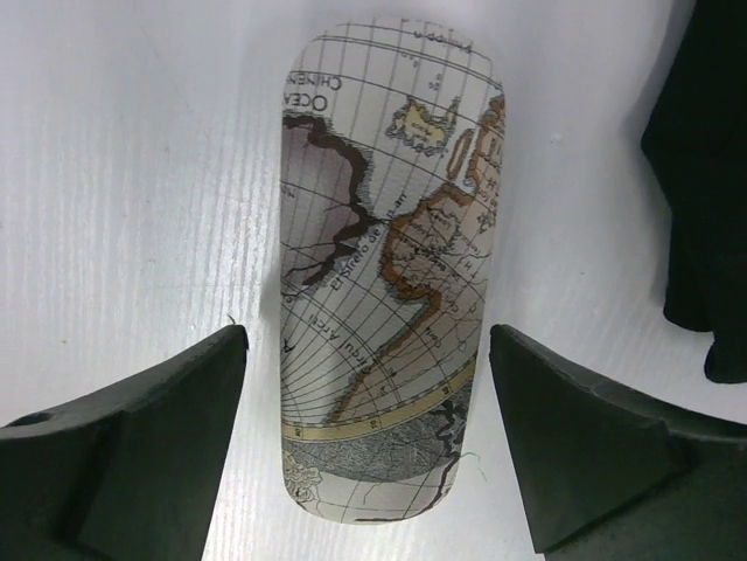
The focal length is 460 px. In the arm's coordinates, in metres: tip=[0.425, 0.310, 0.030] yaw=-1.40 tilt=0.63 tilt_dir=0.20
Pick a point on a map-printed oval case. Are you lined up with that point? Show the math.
Map-printed oval case: pixel (385, 269)
Spot straight below the gripper: (368, 333)
Error right in the image ≈ 0.005 m
Error up in the image ≈ 0.025 m
Image right, in the arm's axes = (cos(yaw), sin(yaw)) = (cos(-1.40), sin(-1.40)) = (0.170, -0.985)
Image up, in the arm's axes = (-sin(yaw), cos(yaw)) = (0.985, 0.170)
Move = error right · image right + error up · image up = 0.005 · (0.170, -0.985) + 0.025 · (0.985, 0.170) = (0.025, -0.001) m
Target = tip + move = (0.425, 0.310) + (0.025, -0.001) = (0.450, 0.309) m
Distance to move = √(0.025² + (-0.001)²) = 0.025 m
Lined up (within 0.02 m)? 0.025 ≥ 0.02, so no
